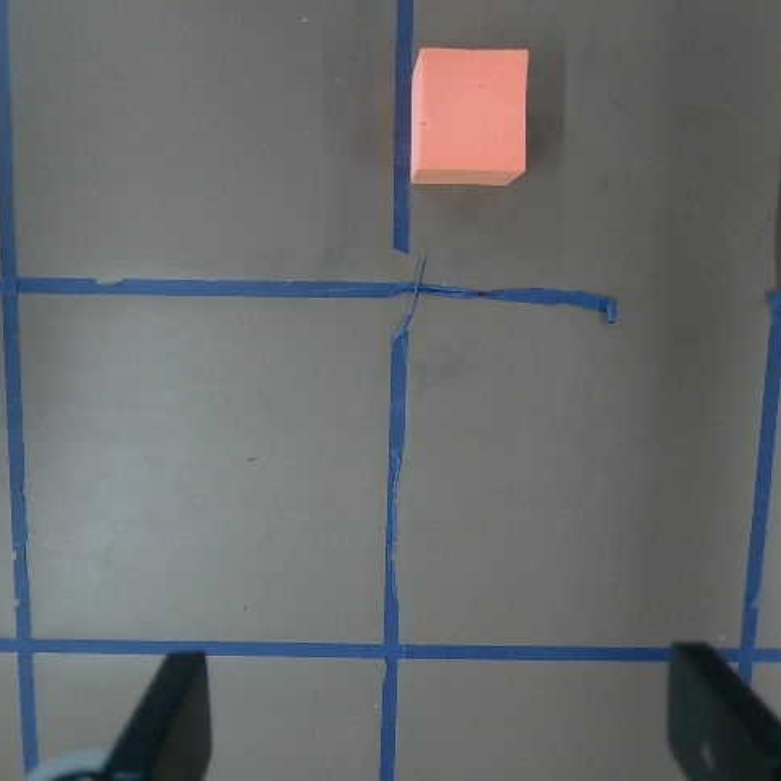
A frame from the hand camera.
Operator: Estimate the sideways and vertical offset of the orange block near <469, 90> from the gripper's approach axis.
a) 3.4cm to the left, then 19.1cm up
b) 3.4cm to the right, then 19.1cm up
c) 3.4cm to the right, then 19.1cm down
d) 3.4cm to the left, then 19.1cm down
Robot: b
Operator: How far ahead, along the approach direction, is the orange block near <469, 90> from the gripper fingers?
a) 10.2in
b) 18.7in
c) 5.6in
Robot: a
